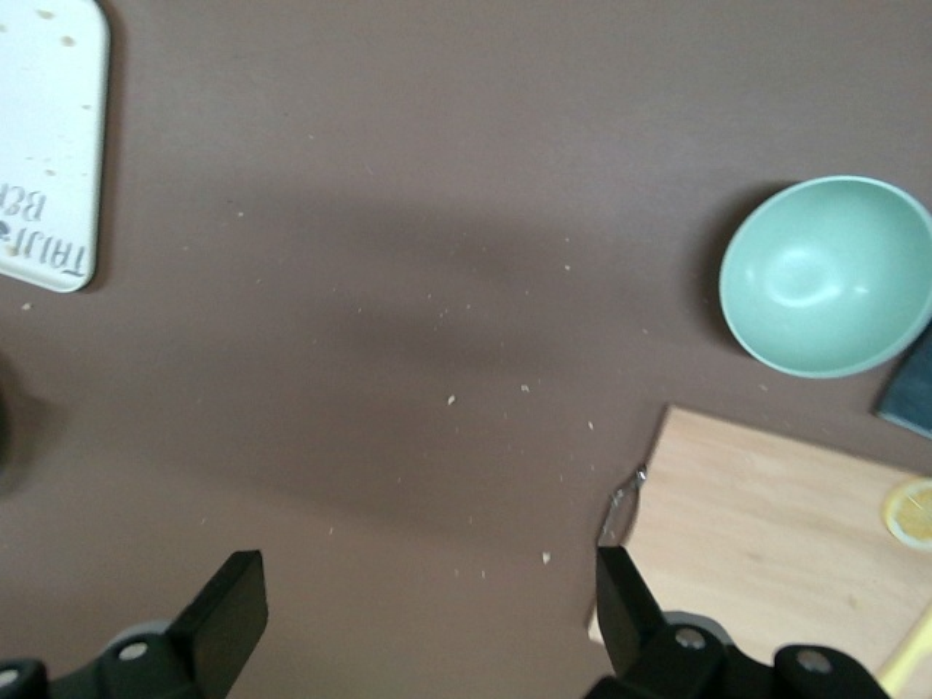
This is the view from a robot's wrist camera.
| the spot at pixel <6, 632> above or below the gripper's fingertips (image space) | below |
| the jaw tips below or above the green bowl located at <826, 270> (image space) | below |
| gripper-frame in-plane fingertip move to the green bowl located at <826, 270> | 27 centimeters right / 9 centimeters up |
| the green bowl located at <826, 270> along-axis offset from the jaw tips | 25 centimeters |
